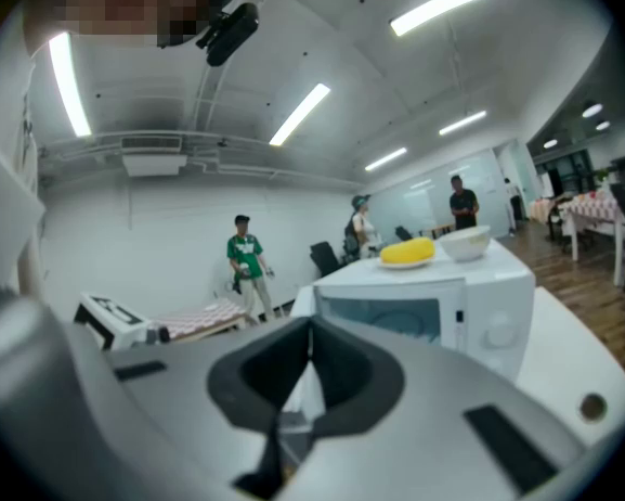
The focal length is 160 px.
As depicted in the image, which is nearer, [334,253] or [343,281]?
[343,281]

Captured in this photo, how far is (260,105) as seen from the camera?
7.181 feet

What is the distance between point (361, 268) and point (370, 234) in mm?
1579

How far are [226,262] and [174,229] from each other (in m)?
1.09

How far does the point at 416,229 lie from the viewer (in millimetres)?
4589

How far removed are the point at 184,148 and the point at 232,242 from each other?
182.8 cm

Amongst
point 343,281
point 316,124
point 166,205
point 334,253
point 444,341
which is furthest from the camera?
point 334,253

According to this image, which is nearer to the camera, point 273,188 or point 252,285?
point 252,285

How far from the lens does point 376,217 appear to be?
18.146ft

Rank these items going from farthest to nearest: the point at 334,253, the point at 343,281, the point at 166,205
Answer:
1. the point at 334,253
2. the point at 166,205
3. the point at 343,281

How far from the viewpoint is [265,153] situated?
3280 millimetres

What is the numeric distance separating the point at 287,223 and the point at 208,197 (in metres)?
1.79

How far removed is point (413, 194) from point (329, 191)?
2651 mm

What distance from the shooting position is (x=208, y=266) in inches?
101.30

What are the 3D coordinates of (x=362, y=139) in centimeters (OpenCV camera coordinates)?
(149.2, -325.3, 410.7)

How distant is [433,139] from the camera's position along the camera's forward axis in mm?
3524

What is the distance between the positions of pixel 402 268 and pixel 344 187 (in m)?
5.79

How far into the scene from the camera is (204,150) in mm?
2155

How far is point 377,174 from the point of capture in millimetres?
5192

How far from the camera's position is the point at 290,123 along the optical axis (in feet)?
6.17

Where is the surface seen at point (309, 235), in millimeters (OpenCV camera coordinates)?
(-82, -371, 4132)

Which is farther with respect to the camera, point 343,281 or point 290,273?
point 290,273

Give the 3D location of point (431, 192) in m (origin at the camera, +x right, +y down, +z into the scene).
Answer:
(3.538, -1.658, 4.051)
